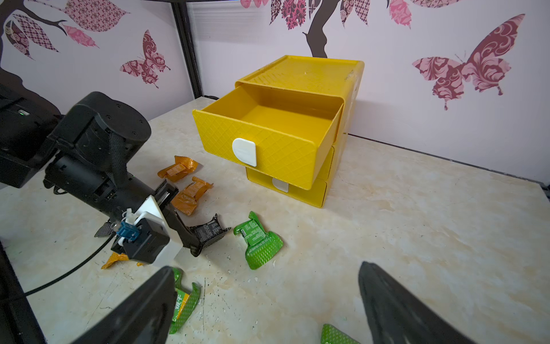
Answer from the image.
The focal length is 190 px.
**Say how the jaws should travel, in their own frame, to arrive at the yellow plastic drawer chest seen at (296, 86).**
Right by 0.044 m, up by 0.055 m, forward by 0.272 m.

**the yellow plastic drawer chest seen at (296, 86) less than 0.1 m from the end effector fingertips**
No.

